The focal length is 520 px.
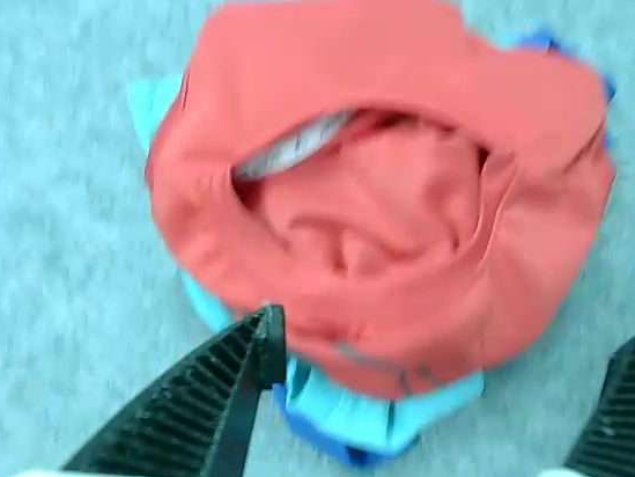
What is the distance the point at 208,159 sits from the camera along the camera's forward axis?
0.232 meters

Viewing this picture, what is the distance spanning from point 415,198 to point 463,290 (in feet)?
0.141

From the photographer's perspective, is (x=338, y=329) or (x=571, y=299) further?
(x=571, y=299)

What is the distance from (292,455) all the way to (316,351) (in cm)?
10.3

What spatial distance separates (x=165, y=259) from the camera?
1.022 feet

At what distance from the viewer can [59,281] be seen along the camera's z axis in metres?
0.311

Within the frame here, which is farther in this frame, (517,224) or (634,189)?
(634,189)

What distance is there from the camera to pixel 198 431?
90 mm

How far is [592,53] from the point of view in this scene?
32.3 centimetres

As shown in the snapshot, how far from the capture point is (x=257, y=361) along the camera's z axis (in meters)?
0.115

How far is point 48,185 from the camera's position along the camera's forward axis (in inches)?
12.57

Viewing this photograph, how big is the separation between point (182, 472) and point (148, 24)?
0.319 m

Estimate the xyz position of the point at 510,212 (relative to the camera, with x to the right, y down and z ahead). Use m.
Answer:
(0.081, -0.011, 0.222)

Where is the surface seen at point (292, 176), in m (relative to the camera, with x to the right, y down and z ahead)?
(-0.012, -0.028, 0.239)

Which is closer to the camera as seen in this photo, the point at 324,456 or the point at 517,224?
the point at 517,224

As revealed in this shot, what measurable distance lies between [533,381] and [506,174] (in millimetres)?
136

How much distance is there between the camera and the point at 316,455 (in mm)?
294
